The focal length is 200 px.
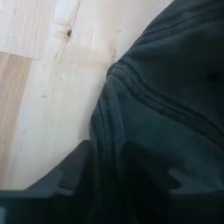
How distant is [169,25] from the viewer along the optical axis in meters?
0.109

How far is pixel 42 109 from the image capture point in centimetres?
10.2

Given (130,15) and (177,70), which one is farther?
(130,15)

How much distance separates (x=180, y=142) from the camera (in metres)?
0.108

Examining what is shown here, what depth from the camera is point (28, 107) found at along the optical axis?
100 millimetres

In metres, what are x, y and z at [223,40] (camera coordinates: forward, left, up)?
(0.109, -0.055, 0.036)

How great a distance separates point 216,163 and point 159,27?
0.252ft

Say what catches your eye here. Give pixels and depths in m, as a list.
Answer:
- cloth (127,168): 0.093 m

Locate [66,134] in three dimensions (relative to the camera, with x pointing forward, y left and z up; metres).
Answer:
(0.102, 0.024, -0.011)

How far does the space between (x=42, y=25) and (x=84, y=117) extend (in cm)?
6.3

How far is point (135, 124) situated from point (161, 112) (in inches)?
0.66

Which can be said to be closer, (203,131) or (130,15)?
(203,131)

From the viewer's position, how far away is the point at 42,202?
0.035 meters

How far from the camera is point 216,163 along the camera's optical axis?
111 millimetres

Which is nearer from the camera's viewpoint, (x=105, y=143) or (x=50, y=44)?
(x=105, y=143)

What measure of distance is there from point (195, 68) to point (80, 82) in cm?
6.3

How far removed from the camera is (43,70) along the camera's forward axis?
0.360 feet

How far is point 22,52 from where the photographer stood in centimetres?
10.9
